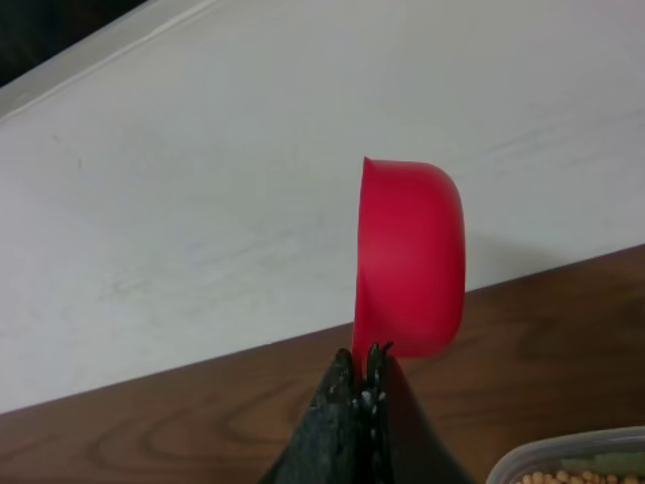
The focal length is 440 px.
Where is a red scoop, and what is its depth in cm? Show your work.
Pixel: (409, 229)
Endpoints: (359, 258), (464, 264)
Apparent span = sqrt((464 - 359)^2 + (264 - 258)^2) = 105 px
Real span: about 2.5 cm
Depth = focal length * real span / apparent span = 440 * 2.5 / 105 = 10.5 cm
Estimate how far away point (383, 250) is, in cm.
9.7
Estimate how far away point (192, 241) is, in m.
0.47
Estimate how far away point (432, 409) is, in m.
0.39
